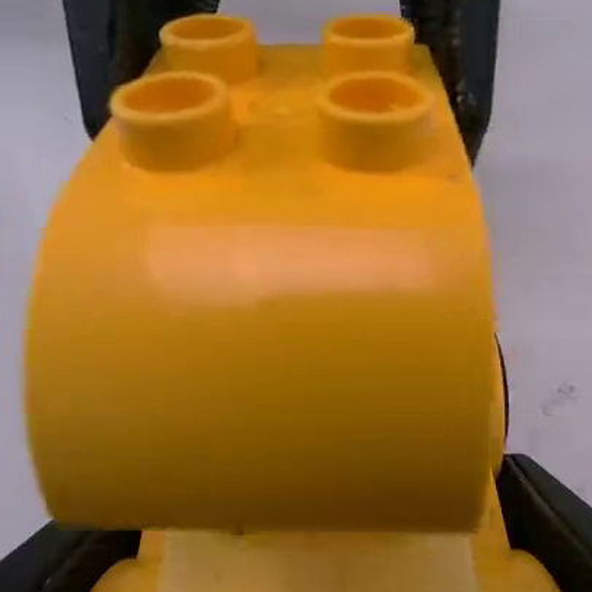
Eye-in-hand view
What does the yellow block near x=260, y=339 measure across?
1.3 in

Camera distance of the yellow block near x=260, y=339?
1.6 in

